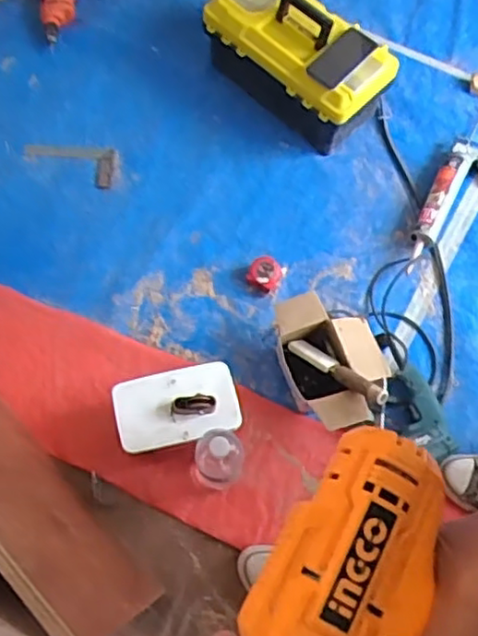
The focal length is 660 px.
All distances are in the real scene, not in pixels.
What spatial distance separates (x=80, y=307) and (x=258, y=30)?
0.656m

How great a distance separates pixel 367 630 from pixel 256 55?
1280 mm

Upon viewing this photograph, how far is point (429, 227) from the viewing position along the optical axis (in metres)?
1.382

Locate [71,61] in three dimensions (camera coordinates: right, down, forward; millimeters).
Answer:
(-374, -573, 1472)

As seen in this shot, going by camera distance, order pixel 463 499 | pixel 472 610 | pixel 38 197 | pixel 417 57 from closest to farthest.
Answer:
pixel 472 610
pixel 463 499
pixel 38 197
pixel 417 57

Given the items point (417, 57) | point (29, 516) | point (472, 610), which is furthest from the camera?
point (417, 57)

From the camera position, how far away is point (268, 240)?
139.4cm

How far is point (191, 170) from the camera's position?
1433 millimetres

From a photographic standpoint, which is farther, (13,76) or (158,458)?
(13,76)

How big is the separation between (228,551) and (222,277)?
0.532 metres

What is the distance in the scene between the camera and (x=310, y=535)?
0.944ft

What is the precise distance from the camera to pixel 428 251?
54.48 inches

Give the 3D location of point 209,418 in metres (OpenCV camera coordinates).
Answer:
(-0.052, 0.176, 1.147)

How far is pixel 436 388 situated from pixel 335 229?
0.390m

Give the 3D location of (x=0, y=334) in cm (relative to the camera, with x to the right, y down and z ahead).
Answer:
(-45.8, 3.1, 125.7)

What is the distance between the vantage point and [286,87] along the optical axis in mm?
1344

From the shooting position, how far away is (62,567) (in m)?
0.774

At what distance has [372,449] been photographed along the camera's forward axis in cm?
29.9

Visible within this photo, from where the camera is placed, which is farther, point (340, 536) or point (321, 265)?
point (321, 265)

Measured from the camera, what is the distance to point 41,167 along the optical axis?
1.412 metres

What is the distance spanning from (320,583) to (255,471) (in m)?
0.970

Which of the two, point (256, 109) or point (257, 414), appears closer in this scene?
point (257, 414)

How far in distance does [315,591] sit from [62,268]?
1149mm
